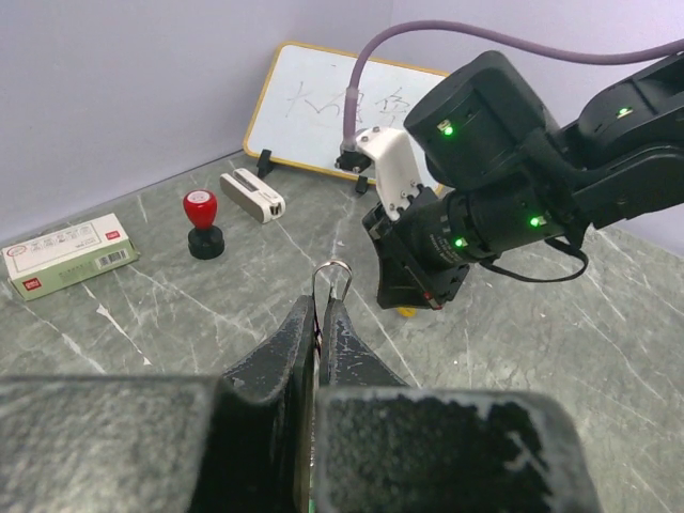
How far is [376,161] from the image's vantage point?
320 millimetres

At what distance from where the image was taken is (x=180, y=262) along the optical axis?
48.0 cm

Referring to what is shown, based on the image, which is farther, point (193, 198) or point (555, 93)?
point (555, 93)

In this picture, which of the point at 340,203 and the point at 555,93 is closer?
the point at 340,203

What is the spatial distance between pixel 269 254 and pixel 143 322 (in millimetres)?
158

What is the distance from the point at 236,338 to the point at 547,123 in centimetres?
32.1

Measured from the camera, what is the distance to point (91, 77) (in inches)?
19.13

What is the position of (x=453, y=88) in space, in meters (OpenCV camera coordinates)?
(0.067, -0.102, 0.247)

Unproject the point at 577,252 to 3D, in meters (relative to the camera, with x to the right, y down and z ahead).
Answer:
(0.168, -0.005, 0.295)

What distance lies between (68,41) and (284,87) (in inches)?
11.27

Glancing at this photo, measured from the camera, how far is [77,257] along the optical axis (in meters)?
0.42

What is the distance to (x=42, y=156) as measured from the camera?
0.49 m

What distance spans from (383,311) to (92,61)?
439 mm

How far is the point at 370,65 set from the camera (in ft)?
2.15

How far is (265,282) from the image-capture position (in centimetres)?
47.0

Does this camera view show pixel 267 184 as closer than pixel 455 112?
No

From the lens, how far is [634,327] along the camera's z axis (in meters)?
0.47
